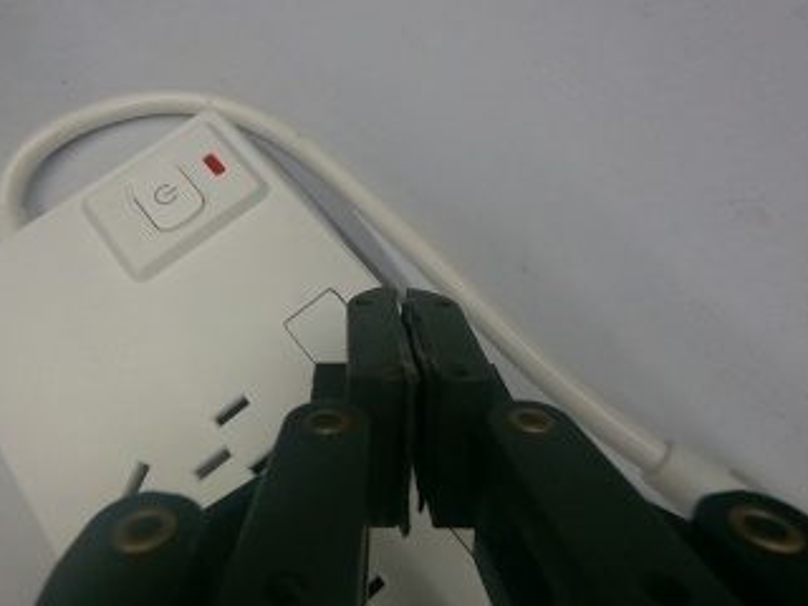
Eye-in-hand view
which way must the power strip travel sideways to end up centred in the photo?
Right.
For the switch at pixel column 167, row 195 to reach the power strip, which vertical direction in the image does it need to move?
Down.
is the switch less than 3 cm across
Yes.
